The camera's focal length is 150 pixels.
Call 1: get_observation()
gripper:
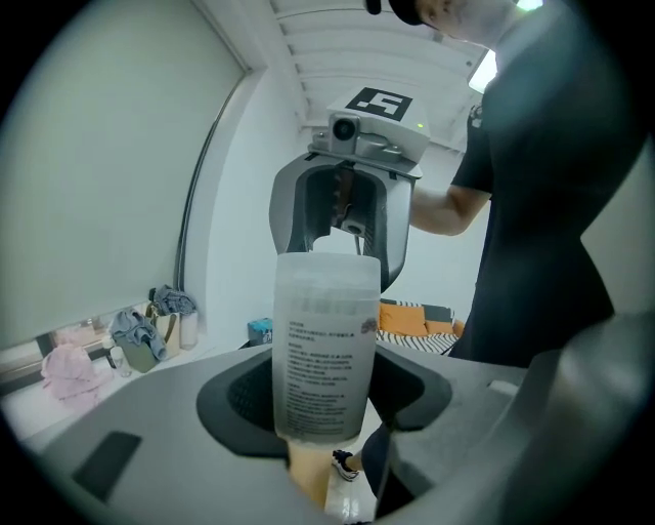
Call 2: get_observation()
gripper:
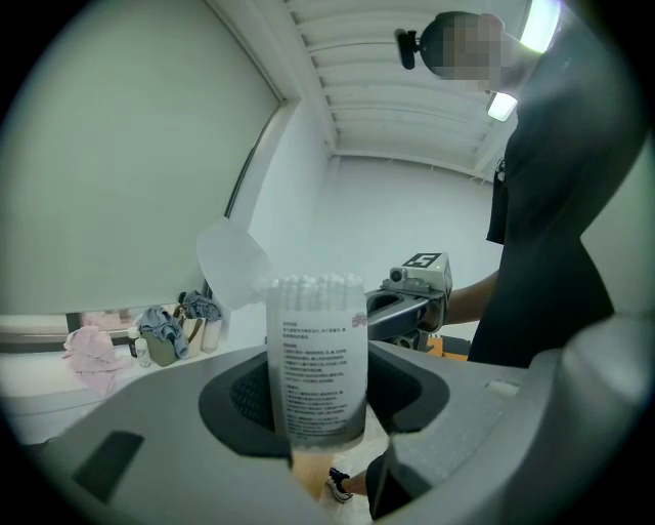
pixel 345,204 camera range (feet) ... 7
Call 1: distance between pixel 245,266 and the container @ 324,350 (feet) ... 5
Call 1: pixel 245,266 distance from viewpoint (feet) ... 4
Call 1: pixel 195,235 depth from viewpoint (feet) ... 3
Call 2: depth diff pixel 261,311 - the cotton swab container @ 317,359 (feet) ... 4
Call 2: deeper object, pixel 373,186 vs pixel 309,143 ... pixel 373,186
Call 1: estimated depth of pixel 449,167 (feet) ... 5
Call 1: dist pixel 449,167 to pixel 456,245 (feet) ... 4
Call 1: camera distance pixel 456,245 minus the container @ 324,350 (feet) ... 5
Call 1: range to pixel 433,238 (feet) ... 6
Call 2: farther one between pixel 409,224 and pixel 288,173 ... pixel 409,224
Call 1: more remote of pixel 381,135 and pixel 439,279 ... pixel 439,279
